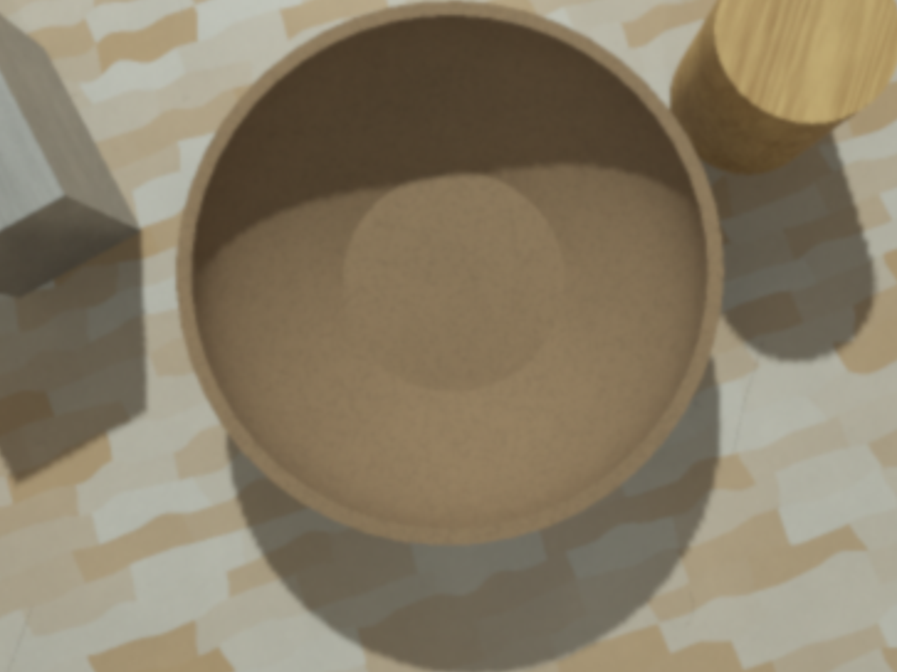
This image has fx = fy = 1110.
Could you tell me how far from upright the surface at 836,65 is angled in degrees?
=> 90°.
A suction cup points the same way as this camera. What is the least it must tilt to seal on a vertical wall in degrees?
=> 87°.
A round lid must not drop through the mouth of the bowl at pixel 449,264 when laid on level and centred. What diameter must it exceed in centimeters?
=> 13cm.
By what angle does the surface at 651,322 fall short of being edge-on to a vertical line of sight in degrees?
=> 40°.
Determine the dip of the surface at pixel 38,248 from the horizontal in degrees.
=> 90°.
